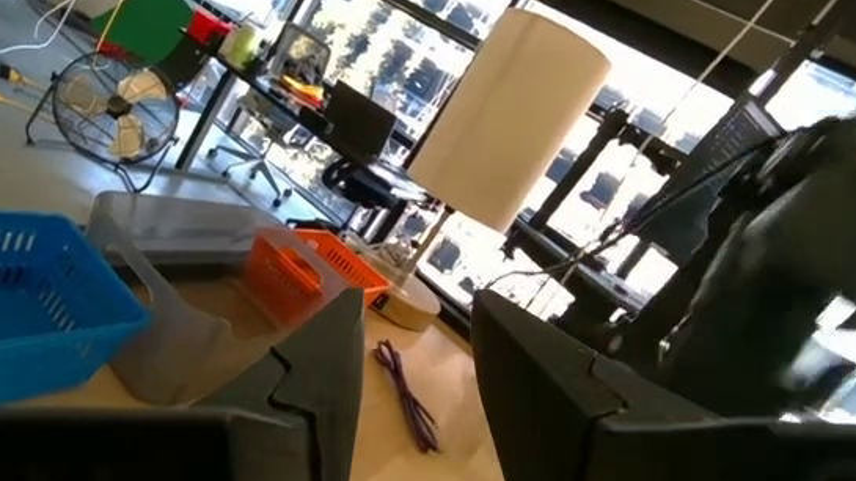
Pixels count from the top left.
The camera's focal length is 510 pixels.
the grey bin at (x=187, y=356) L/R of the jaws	left
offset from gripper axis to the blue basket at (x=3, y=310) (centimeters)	24.0 to the left, 10.5 down
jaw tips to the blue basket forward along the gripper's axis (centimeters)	18.1
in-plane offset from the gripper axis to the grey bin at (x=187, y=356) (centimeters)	12.3 to the left, 12.9 down
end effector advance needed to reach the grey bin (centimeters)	16.9
